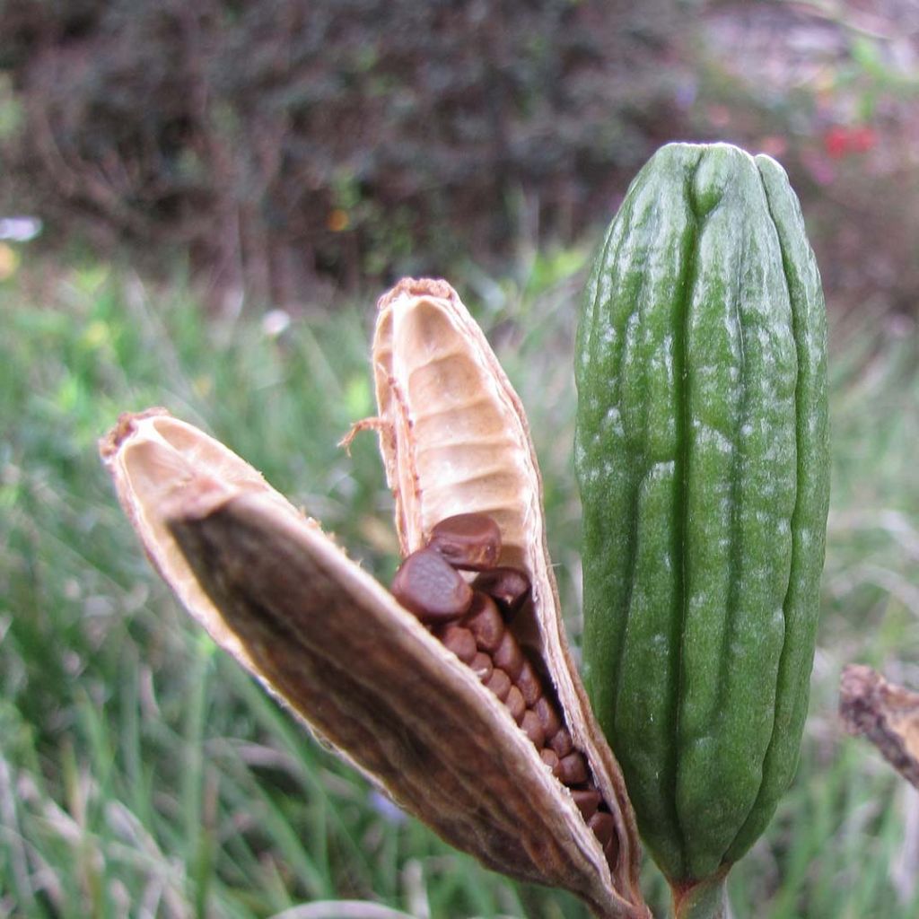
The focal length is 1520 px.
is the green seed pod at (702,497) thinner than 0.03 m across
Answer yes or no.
yes
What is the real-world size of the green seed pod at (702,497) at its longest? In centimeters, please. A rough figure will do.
5 cm
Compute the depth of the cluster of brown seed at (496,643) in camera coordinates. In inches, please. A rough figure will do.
4 in
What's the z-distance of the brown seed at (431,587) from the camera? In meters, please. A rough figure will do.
0.10 m
